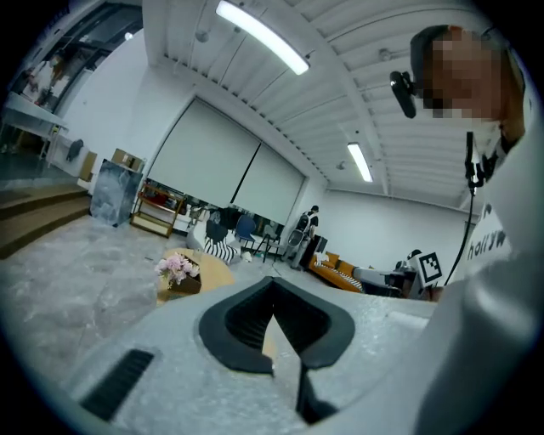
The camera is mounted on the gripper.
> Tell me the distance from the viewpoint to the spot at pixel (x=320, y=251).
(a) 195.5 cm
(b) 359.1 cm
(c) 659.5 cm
b
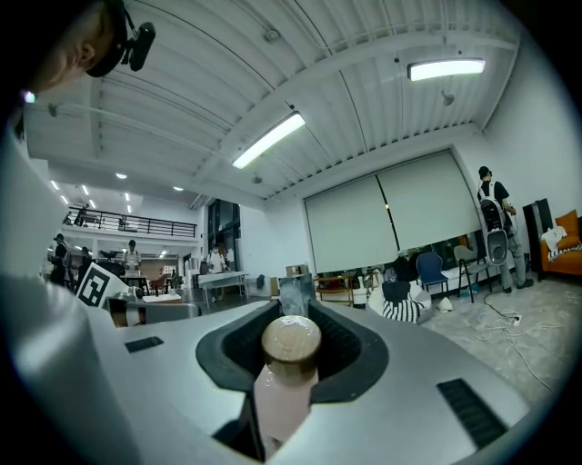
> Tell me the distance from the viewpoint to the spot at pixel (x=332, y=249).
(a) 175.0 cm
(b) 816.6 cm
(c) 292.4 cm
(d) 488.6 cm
c
